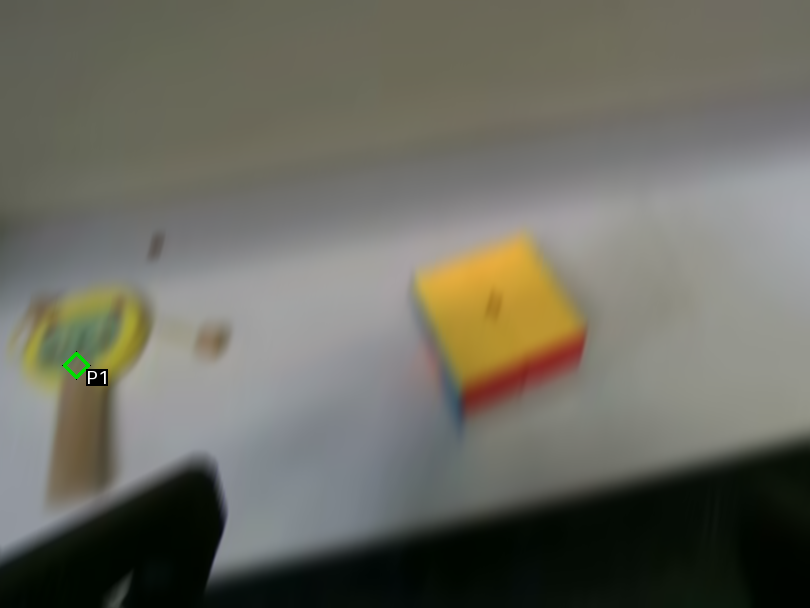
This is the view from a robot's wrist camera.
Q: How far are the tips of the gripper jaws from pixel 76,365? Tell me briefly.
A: Distance from the fingertips to pixel 76,365: 23.2 cm.
